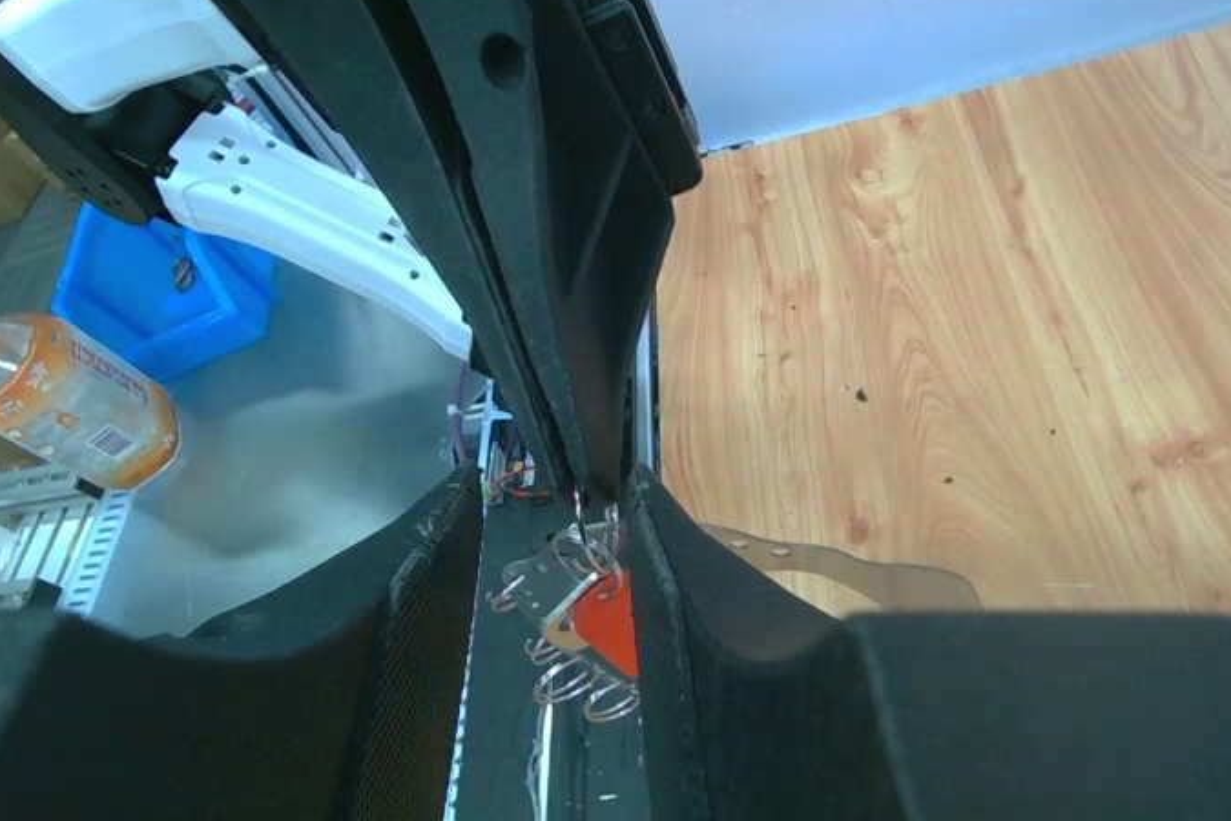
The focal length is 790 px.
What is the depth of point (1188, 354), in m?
0.432
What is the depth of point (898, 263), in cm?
53.3
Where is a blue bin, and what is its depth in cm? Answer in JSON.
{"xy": [132, 259], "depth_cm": 77.5}
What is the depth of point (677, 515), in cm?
11.5
